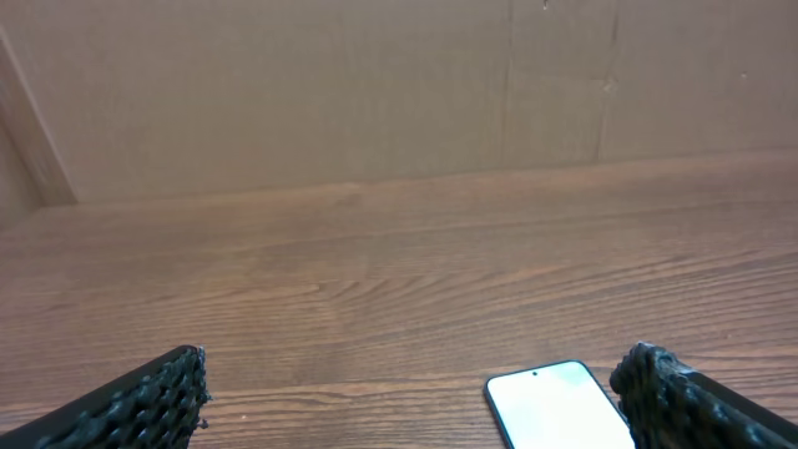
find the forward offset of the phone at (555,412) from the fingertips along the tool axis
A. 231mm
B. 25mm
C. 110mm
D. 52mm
C

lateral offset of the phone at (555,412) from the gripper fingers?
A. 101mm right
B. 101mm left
A

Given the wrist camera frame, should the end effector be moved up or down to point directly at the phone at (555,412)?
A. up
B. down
B

